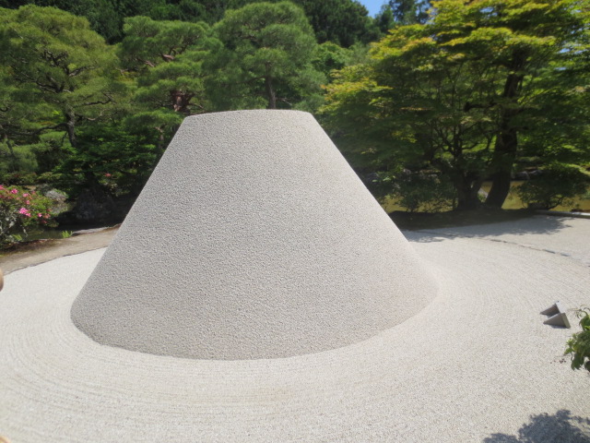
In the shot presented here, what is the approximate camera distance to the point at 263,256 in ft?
11.9

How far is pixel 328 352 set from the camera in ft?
10.9

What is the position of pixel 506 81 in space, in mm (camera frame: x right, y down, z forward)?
(5387, -3556, 9148)

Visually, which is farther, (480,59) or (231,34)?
(231,34)

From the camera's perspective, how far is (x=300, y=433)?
2369mm

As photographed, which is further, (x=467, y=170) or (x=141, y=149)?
(x=141, y=149)

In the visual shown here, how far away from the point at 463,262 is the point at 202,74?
13.3 metres

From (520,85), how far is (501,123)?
1.18 m

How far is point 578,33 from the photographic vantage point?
7.48m

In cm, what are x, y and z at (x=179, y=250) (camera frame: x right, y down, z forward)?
(-120, 30, 373)

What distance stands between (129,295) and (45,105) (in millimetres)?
13847

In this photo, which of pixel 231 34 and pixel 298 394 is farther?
pixel 231 34

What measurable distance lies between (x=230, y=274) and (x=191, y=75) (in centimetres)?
1375

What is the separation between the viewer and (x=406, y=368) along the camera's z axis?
3.02 m

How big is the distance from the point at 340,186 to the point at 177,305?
230cm

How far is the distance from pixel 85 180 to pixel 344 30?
1340 inches

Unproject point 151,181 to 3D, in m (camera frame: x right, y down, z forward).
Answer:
(-1.78, -0.50, 4.46)

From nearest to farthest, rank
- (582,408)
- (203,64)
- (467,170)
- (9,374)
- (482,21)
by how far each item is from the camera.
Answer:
1. (582,408)
2. (9,374)
3. (482,21)
4. (467,170)
5. (203,64)

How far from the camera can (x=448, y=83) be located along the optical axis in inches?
370

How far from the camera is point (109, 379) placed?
3.01 metres

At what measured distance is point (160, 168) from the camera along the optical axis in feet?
14.6

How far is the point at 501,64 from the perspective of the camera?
8680mm

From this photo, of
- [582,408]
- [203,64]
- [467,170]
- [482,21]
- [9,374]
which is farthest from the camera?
[203,64]
